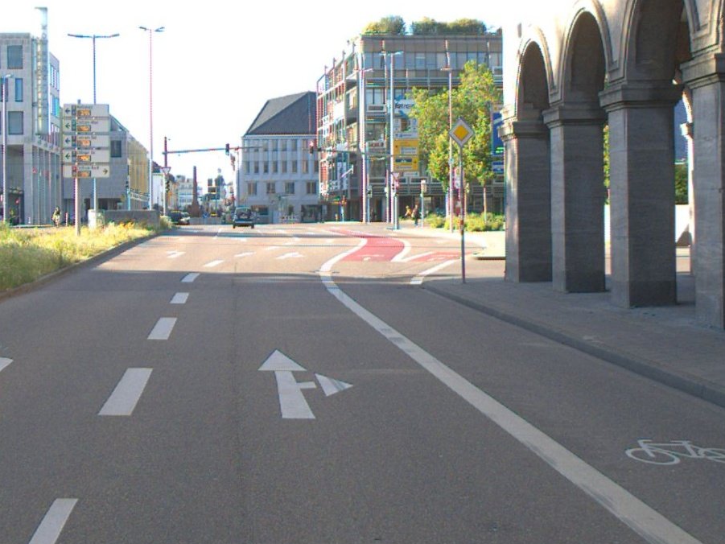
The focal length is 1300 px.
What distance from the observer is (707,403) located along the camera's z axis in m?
10.9

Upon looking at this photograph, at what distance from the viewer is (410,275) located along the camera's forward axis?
30.9 meters

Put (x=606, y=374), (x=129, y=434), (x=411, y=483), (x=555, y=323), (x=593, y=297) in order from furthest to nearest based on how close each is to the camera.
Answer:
(x=593, y=297)
(x=555, y=323)
(x=606, y=374)
(x=129, y=434)
(x=411, y=483)

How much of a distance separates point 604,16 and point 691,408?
10566mm

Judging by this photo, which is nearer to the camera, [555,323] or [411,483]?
[411,483]

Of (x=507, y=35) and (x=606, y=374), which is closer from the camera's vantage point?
(x=606, y=374)

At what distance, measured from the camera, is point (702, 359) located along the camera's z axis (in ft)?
42.2

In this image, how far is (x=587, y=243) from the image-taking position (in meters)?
22.8

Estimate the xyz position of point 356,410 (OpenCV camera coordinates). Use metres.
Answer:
(-0.05, 1.03, 10.19)

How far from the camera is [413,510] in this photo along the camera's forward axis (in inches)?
271

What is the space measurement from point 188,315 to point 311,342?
12.8 feet

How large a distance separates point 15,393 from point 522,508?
17.7 feet

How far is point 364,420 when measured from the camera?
988cm

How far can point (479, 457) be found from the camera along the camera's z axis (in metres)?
8.46

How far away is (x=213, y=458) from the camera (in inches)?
321

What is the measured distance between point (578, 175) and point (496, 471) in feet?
50.2

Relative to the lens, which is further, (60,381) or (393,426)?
(60,381)

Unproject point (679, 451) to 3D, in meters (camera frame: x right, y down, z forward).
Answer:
(2.08, 1.12, 8.80)

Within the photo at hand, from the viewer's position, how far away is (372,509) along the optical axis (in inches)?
271

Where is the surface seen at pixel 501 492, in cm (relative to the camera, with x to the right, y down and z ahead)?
(77, 117, 741)

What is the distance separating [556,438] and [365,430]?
133 centimetres

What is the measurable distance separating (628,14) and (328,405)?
34.0 ft

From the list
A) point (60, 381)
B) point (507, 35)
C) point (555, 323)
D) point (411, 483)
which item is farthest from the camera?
point (507, 35)
